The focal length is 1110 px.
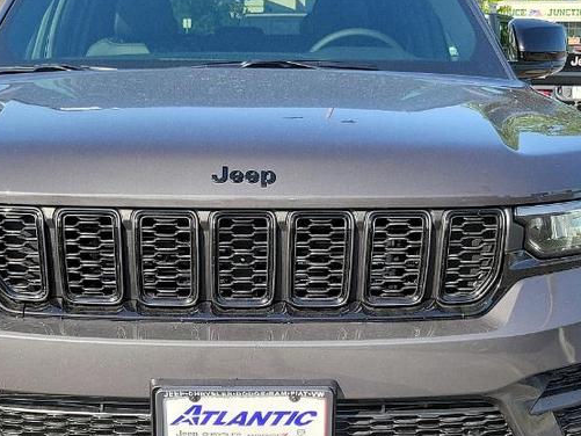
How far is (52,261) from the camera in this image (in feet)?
7.20

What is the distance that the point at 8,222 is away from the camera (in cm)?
221

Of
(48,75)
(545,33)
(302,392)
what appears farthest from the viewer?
(545,33)

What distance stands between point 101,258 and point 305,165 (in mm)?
448

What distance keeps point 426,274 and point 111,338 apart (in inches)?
25.1

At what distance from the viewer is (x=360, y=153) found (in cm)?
226

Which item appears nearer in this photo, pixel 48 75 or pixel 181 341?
pixel 181 341

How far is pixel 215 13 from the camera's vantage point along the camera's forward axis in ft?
11.9

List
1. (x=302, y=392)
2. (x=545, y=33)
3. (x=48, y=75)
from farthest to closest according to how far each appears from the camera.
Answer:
(x=545, y=33)
(x=48, y=75)
(x=302, y=392)

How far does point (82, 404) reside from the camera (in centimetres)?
214

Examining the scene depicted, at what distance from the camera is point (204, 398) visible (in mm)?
2105

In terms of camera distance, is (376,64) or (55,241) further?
(376,64)

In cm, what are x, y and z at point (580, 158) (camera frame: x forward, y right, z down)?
(244, 63, -13)

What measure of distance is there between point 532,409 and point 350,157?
2.05 ft

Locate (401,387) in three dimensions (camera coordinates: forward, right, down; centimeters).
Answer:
(214, 21, 33)

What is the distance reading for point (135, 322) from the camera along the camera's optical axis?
2166 mm

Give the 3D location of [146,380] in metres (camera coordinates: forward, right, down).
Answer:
(2.10, -0.28, 0.31)

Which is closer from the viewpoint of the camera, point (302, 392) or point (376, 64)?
point (302, 392)

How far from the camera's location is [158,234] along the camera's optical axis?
219cm

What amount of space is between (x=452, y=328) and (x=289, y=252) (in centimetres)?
36

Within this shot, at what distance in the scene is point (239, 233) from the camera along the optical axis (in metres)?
2.20

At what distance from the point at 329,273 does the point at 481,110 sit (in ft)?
2.45

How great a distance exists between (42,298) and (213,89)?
0.81 m
